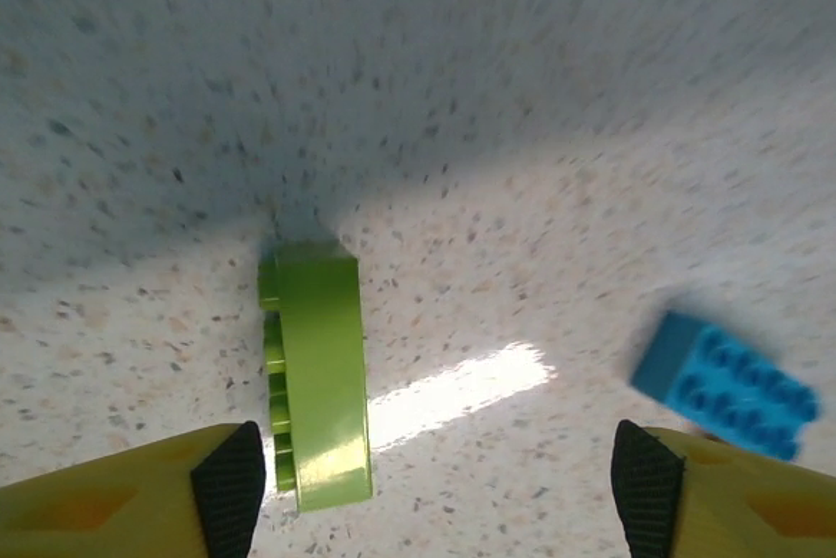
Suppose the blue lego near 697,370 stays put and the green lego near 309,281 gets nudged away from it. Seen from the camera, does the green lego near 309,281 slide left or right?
Left

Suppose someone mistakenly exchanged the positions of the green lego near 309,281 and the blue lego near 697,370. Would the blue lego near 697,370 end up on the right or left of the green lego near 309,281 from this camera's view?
Left

